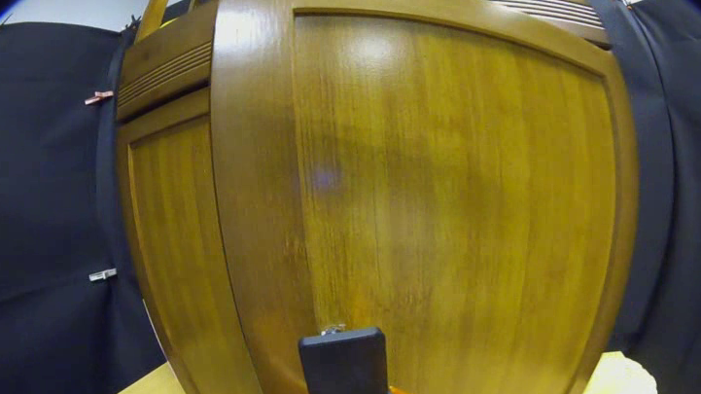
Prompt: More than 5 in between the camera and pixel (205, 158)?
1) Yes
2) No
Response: 1

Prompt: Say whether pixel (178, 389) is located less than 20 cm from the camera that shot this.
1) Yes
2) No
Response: 2

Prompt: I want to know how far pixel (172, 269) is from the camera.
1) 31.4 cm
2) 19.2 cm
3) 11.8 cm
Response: 1

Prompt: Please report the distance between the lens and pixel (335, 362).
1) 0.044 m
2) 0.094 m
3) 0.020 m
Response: 2

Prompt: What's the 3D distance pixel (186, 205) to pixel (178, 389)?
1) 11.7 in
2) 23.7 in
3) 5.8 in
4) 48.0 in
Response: 2

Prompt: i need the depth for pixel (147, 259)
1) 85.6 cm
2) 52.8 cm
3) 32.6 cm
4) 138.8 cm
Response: 3

